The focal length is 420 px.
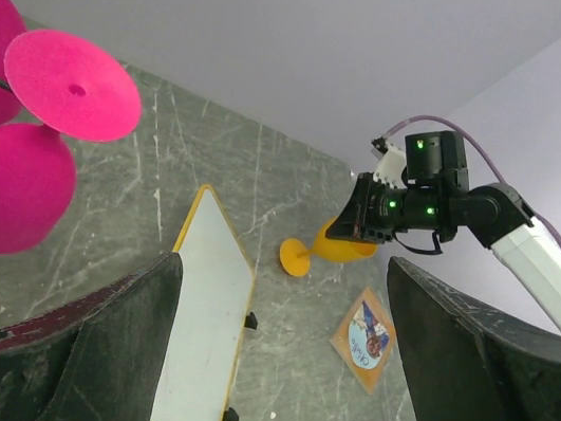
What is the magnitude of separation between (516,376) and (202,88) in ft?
2.867

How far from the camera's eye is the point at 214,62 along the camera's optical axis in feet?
2.678

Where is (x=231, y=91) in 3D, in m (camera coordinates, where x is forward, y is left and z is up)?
(0.890, 0.104, 0.255)

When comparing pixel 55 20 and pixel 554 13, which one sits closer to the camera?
pixel 55 20

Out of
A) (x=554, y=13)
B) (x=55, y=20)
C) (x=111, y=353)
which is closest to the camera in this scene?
(x=111, y=353)

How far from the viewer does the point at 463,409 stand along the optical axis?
0.088 meters

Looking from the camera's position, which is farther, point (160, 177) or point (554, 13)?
point (554, 13)

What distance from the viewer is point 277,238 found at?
0.821m

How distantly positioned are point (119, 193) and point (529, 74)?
35.25 inches

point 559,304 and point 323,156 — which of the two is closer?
point 559,304

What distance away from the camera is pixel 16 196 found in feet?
0.927

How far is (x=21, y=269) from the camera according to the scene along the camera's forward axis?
0.486 meters

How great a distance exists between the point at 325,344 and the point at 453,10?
2.229 ft

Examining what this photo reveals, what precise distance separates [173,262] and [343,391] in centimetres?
68.5

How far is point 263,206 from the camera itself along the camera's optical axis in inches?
33.17

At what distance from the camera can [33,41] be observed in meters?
0.228

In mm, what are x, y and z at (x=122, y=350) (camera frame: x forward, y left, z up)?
(101, 39, -34)

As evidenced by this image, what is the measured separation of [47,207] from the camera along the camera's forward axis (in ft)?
1.005

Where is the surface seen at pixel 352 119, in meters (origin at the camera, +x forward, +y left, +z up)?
(1.021, -0.178, 0.226)

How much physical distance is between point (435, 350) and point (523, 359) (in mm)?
39

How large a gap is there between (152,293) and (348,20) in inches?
30.35

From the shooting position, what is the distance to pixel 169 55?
0.787 meters

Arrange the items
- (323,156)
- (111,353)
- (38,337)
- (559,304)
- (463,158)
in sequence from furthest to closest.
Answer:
1. (323,156)
2. (463,158)
3. (559,304)
4. (111,353)
5. (38,337)
